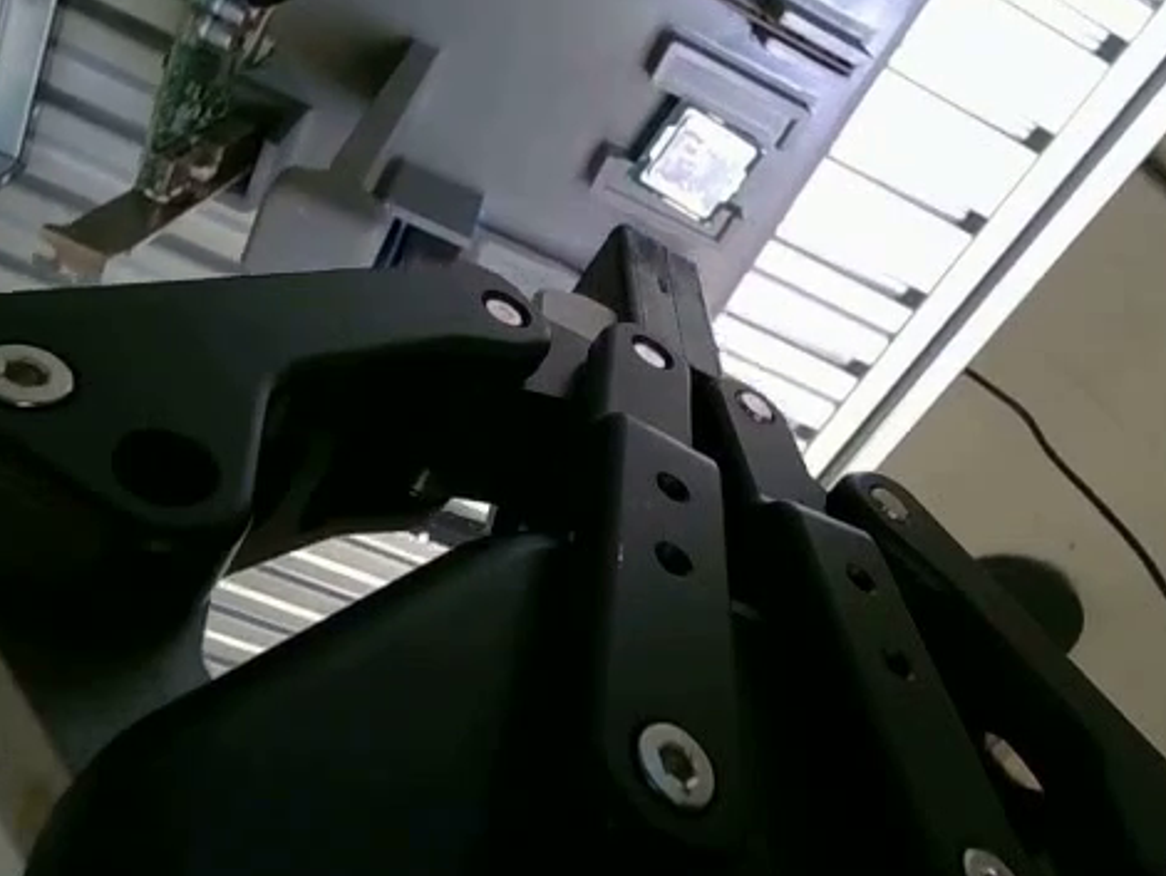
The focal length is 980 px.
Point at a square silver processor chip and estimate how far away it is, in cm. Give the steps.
Location: (698, 162)
Endpoints: (659, 138), (737, 190)
Span in the image = √((737 − 659)² + (190 − 138)²) = 94 px
Actual span ≈ 3.5 cm
Distance from the camera = focal length × actual span / span in the image = 980 × 3.5 / 94 = 36.5 cm
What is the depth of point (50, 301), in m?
0.078
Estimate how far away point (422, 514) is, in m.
0.102
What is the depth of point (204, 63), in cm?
28.7
